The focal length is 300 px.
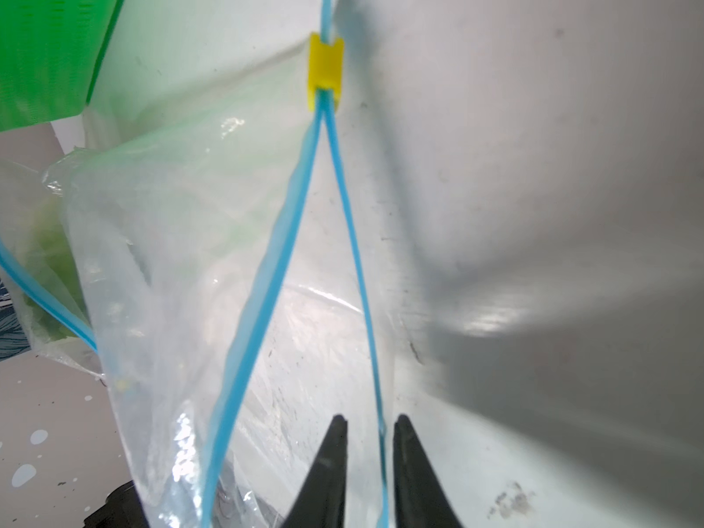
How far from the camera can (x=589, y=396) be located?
0.07 meters

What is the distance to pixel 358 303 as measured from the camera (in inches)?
4.54

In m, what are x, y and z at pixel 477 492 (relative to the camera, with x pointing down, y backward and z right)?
(0.077, -0.106, 0.046)

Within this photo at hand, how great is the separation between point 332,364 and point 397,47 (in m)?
0.12

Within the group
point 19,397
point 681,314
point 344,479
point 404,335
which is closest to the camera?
point 681,314

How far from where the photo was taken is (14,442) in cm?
58.6

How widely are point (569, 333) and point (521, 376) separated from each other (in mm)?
19

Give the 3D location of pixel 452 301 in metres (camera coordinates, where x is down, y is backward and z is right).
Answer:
(0.010, -0.085, 0.030)

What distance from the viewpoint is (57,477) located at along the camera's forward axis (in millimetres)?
621

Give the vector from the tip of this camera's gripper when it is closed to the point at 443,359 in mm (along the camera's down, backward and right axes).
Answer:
(-21, -1, 25)

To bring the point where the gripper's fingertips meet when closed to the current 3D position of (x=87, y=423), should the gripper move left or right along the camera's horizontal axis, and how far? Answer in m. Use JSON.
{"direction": "left", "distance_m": 0.557}

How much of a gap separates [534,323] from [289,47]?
9.9 centimetres

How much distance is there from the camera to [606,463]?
7.1 cm

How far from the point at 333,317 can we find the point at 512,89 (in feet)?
0.32

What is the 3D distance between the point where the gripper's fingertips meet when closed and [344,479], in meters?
0.02

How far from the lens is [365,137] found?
0.08m

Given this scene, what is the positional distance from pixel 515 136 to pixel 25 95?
0.33 metres

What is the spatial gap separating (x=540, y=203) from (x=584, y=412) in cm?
5.0

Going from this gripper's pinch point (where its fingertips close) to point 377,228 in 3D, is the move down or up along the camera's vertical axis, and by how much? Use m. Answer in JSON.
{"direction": "up", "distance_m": 0.060}

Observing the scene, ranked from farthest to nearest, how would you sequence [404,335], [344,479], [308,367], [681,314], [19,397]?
[19,397] > [308,367] > [404,335] > [344,479] > [681,314]

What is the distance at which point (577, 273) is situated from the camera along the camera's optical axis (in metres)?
0.06

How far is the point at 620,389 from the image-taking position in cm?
6.3

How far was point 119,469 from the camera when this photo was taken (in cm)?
68.3

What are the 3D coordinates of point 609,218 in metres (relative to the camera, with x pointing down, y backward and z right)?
(-0.008, -0.054, 0.049)

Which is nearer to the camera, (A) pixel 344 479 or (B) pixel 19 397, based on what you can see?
(A) pixel 344 479

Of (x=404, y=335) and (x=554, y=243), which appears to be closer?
(x=554, y=243)
